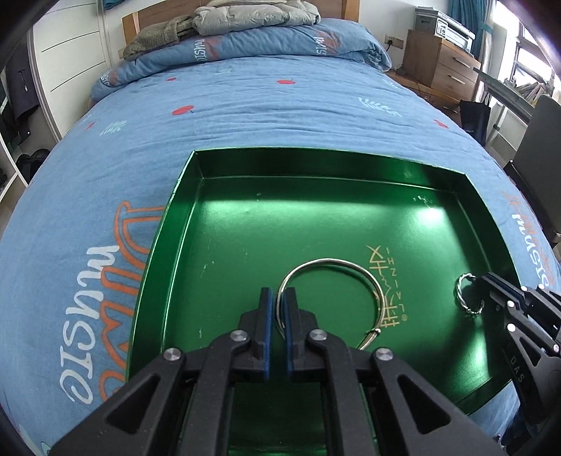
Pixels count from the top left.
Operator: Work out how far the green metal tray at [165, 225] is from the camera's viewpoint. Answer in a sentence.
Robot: Its depth is about 12.8 cm.
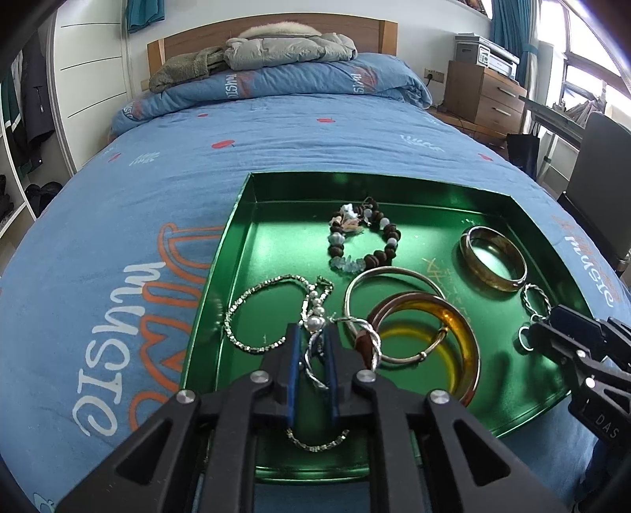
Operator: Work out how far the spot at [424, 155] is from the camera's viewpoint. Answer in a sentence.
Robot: Its depth is about 36.6 cm.
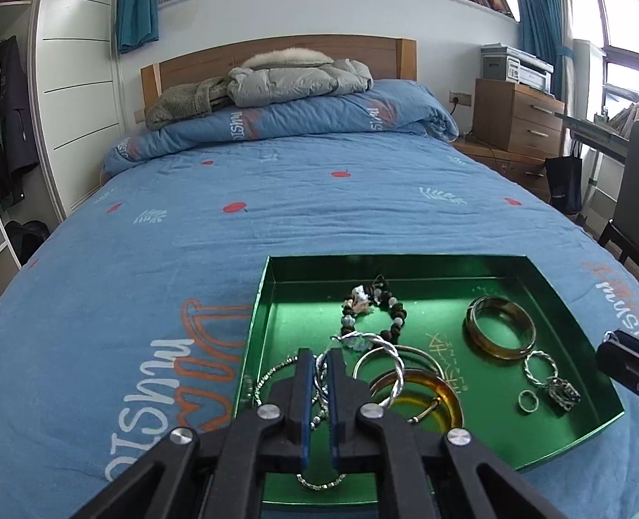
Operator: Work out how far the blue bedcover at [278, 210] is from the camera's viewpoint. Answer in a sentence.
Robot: Its depth is about 45.1 cm.
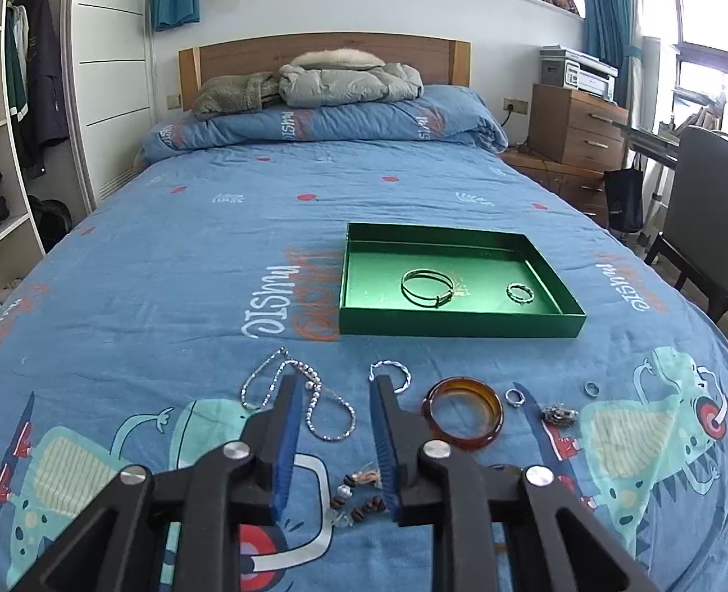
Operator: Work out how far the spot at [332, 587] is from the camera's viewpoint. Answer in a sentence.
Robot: Its depth is about 17.5 cm.
